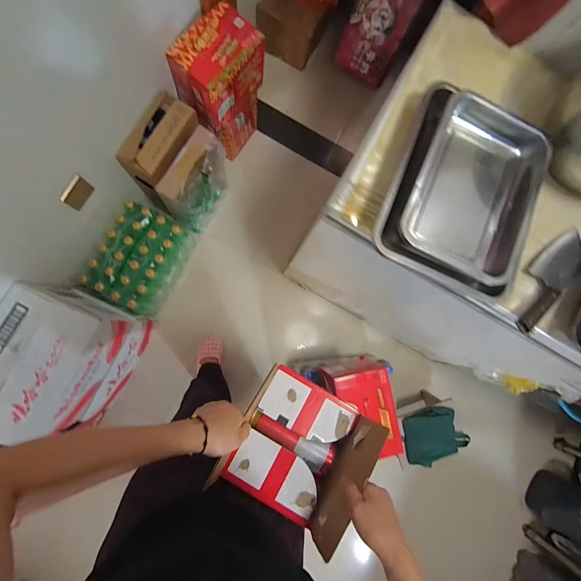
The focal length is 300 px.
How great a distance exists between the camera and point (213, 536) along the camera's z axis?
0.516 m

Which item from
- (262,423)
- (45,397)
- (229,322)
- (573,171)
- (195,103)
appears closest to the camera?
(262,423)

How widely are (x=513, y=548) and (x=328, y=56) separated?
2375 millimetres

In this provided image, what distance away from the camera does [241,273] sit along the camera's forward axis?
136.6cm

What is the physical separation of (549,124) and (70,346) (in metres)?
1.209

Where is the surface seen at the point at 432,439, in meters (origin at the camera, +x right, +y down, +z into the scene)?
(0.547, 0.576, 1.151)

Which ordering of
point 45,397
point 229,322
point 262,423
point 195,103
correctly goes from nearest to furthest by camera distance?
point 262,423, point 45,397, point 195,103, point 229,322

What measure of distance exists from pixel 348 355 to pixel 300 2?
4.982 feet

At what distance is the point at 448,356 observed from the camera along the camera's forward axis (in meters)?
1.248

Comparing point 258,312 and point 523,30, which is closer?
point 523,30

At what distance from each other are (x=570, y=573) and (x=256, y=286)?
165.9 cm

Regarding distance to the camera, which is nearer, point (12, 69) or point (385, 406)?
point (12, 69)

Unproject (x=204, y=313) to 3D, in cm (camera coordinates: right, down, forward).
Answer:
(-39.3, 10.3, 135.8)

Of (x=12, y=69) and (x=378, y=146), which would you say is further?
(x=12, y=69)

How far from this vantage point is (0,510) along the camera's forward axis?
0.821 feet

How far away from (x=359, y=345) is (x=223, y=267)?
28.21 inches

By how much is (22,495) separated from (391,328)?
50.15 inches

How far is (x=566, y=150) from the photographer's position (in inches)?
22.27

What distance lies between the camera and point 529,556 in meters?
1.266

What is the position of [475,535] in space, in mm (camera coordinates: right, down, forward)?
(852, 1130, 1375)

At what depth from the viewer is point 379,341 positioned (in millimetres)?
1358

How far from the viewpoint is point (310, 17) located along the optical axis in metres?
1.295

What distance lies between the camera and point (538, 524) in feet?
4.229
